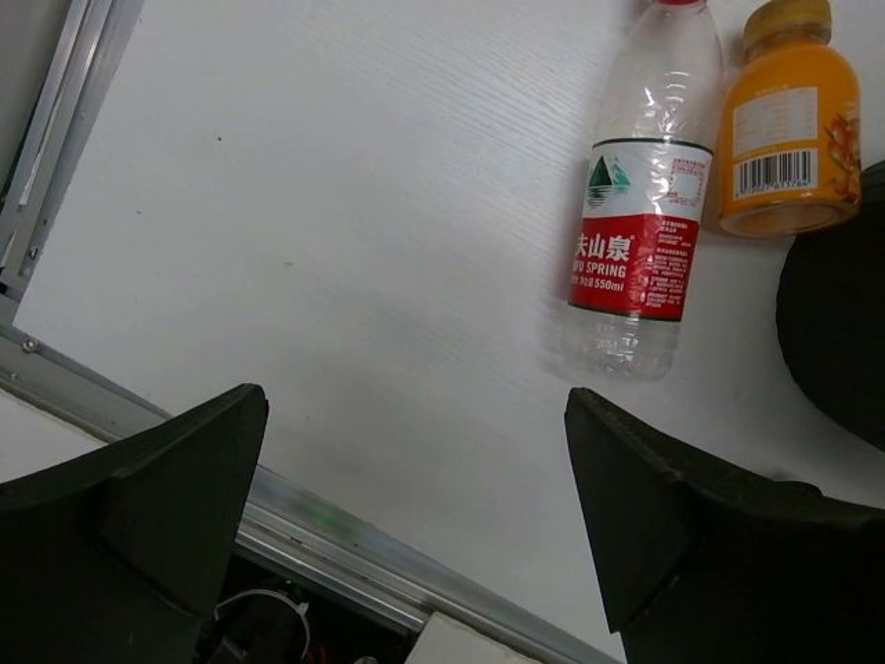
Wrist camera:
Input: How much more forward travel do the fingers need to be level with the bottle @ (658, 114) (centimetres)? Tell me briefly.
Output: Roughly 17.9 cm ahead of the tips.
Input: how far left or right do the fingers have to go to be in line with the bottle @ (658, 114)
Answer in centimetres. Tell me briefly.
Output: 11.9 cm to the right or so.
